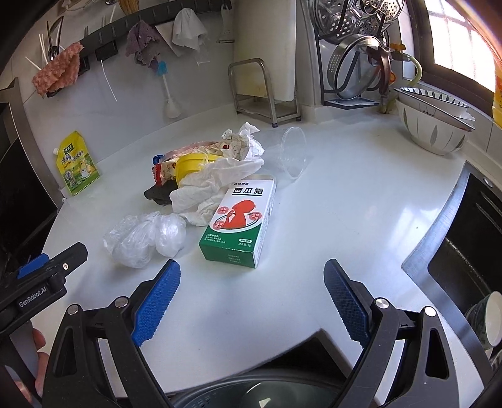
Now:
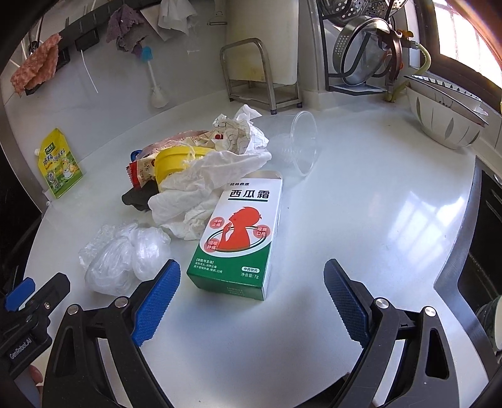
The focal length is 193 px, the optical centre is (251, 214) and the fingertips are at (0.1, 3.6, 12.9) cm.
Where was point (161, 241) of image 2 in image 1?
[179, 223]
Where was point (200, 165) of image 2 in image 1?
[211, 167]
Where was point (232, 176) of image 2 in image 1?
[235, 176]
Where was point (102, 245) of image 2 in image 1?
[124, 231]
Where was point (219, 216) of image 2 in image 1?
[224, 205]
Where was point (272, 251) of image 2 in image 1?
[263, 230]
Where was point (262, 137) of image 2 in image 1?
[258, 148]
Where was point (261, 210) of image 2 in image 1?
[256, 202]
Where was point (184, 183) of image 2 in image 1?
[200, 180]
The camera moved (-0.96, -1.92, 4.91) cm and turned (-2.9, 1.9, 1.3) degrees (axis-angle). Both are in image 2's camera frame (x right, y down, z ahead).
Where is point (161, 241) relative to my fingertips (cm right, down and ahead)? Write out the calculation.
Same point in image 1: (179, 223)
Lens distortion: small
Corrected for the turn = (179, 223) rotated by (2.9, -1.9, -1.3) degrees = (172, 215)
Shift in y = 215 − 241 = -26 px
Pixels from centre = 215 − 214 = 1 px
Depth = (focal length × move down − pixels from centre × move ahead) / shift = (193 × (-1.92) − 1 × 4.91) / (-26) = (-370.56 − 4.91) / (-26) = -375.47 / (-26) = 14.4 cm
Right of the camera ≈ -7.3 cm
Down from the camera ≈ 2.3 cm
Offset = (right, down, depth) − fingertips = (-7.3, 2.3, 14.4) − (0.1, 3.6, 12.9) = (-7.4, -1.3, 1.5) cm
Would closing now pinch that exact spot? no
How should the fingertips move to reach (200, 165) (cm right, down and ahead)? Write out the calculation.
Same point in image 1: (211, 167)
Lens distortion: small
Corrected for the turn = (211, 167) rotated by (2.9, -1.9, -1.3) degrees = (202, 157)
Shift in y = 157 − 165 = -8 px, too small to triangulate
Depth ≈ 13.6 cm
Right of the camera ≈ -3.8 cm
Down from the camera ≈ -3.6 cm
Offset = (right, down, depth) − fingertips = (-3.8, -3.6, 13.6) − (0.1, 3.6, 12.9) = (-3.9, -7.2, 0.7) cm
Would closing now pinch that exact spot? no
